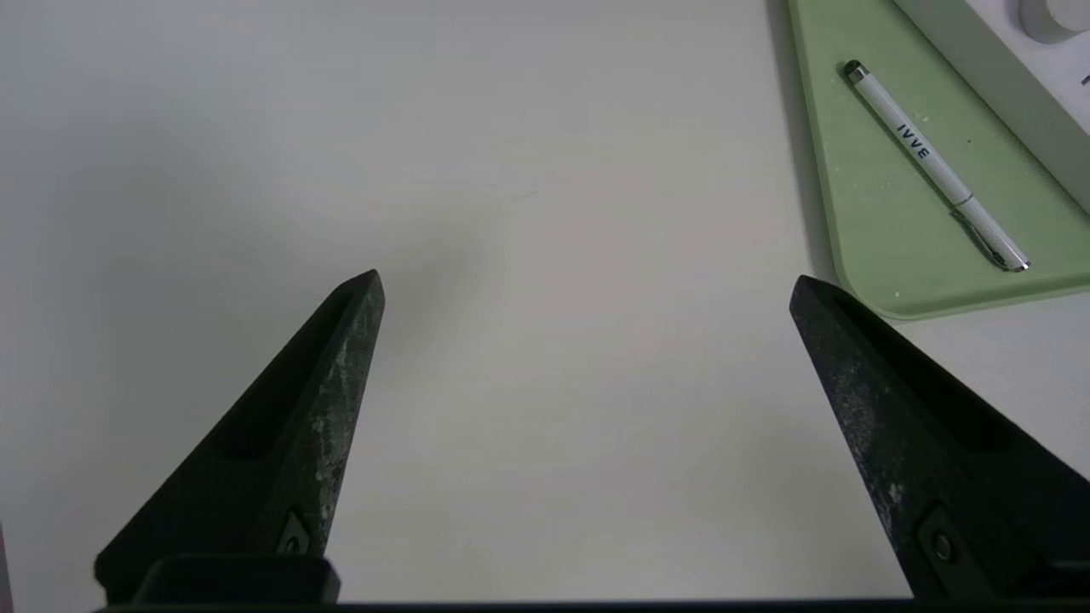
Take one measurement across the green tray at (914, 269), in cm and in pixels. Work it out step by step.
Real size: about 14.5 cm
Opposite edges: (926, 40), (973, 308)
Size in the image = sqrt((973 - 926)^2 + (308 - 40)^2) = 272 px
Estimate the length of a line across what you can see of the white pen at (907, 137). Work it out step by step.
Real size: about 14.0 cm
Opposite edges: (845, 64), (1019, 270)
Size in the image = sqrt((1019 - 845)^2 + (270 - 64)^2) = 270 px
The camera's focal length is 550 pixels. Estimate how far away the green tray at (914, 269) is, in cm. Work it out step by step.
Depth = focal length * real size / size in the image = 550 * 14.5 / 272 = 29.3 cm
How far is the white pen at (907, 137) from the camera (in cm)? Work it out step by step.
Depth = focal length * real size / size in the image = 550 * 14.0 / 270 = 28.5 cm
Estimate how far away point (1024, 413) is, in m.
0.287
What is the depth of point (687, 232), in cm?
28.2
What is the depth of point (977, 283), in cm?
28.6
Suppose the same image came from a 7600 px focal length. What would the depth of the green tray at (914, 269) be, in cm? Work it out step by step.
Depth = focal length * real size / size in the image = 7600 * 14.5 / 272 = 405.1 cm
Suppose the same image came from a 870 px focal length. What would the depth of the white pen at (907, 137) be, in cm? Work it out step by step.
Depth = focal length * real size / size in the image = 870 * 14.0 / 270 = 45.1 cm
